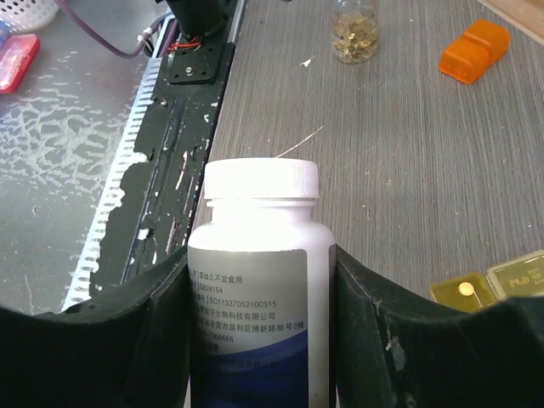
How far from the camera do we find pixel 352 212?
0.311m

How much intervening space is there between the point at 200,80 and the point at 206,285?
0.383 metres

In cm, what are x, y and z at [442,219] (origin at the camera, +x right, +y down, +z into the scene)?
(15.2, 1.0, 28.8)

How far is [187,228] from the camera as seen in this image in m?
0.352

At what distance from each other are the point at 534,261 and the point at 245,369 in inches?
9.34

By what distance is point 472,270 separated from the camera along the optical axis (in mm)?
266

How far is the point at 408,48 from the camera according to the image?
0.368 m

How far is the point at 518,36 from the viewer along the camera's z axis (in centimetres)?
33.7

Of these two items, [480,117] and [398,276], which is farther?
[480,117]

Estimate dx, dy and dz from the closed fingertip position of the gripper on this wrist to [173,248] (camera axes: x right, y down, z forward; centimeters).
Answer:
(-9.5, 2.5, 19.7)

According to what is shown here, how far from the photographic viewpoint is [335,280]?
0.113 m

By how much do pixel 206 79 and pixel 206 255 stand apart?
0.374m

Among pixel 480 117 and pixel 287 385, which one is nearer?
pixel 287 385

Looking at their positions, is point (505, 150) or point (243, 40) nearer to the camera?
point (505, 150)

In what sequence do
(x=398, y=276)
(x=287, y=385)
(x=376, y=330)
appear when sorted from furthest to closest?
(x=398, y=276), (x=287, y=385), (x=376, y=330)

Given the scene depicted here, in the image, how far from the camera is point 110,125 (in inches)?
17.48

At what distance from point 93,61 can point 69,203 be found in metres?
0.247

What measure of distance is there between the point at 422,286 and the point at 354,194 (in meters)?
0.100

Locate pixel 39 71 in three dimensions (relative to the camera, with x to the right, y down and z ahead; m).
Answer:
(-0.372, -0.222, 0.539)

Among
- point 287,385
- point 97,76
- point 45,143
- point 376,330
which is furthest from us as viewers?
point 97,76

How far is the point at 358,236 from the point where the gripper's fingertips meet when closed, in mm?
174

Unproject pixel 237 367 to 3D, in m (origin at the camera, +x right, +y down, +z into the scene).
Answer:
(-0.008, 0.044, 0.092)

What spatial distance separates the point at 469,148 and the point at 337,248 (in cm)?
24.8

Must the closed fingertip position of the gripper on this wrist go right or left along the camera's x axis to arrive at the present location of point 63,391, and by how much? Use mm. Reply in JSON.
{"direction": "left", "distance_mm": 31}

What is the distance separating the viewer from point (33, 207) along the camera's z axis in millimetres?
421

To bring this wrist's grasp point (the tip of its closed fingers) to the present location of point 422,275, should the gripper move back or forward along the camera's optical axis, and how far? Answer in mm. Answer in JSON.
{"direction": "forward", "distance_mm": 125}

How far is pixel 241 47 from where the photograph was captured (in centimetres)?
44.0
